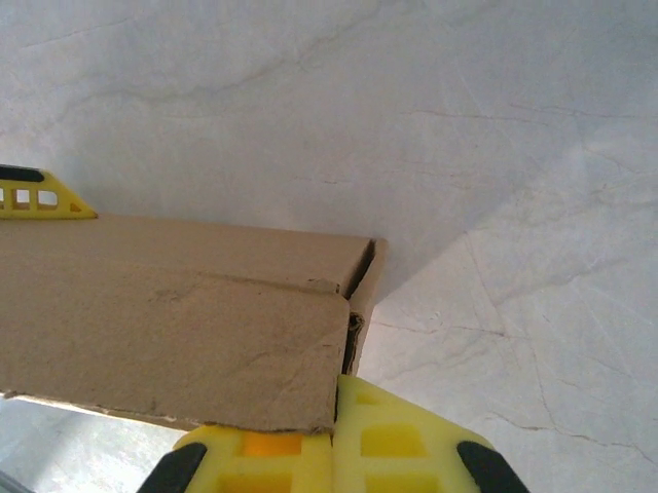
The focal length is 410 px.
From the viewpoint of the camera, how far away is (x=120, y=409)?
0.07 metres

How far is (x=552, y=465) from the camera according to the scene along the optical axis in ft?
0.70

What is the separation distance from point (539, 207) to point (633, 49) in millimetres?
80

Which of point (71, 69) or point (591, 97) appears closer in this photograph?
point (591, 97)

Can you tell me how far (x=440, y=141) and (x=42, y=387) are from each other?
19.9cm

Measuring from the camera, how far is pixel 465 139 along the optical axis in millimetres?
210

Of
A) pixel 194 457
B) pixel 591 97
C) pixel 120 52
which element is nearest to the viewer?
pixel 194 457

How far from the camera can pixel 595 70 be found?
189 mm

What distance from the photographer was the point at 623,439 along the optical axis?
0.665 ft

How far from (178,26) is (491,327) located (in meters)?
0.26

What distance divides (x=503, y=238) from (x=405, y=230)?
0.05 meters

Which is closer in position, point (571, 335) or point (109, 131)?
point (571, 335)

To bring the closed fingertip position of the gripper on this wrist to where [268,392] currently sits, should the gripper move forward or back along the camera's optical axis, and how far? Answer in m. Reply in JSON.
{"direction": "back", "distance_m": 0.018}

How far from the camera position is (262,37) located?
0.784 feet

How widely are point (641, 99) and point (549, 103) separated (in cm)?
3.8

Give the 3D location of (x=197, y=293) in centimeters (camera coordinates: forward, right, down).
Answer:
(9.6, -3.0, 1.1)

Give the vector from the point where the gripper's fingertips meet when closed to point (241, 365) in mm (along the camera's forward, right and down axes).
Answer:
(-13, -18, -12)

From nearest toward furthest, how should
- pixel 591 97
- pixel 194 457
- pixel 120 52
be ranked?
pixel 194 457
pixel 591 97
pixel 120 52

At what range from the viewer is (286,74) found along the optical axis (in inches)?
9.34

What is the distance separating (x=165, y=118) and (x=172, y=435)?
0.23 meters

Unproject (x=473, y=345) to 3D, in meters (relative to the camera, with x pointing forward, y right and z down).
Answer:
(0.221, 0.082, 0.054)

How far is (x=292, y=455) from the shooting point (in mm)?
63

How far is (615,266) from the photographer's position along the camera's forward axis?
19.5cm

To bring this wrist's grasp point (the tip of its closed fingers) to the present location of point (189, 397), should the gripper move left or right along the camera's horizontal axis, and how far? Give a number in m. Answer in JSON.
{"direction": "left", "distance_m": 0.026}

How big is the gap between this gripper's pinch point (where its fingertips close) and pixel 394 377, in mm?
156

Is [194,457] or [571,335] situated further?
[571,335]

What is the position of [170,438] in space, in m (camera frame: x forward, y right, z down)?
(0.298, -0.114, 0.141)
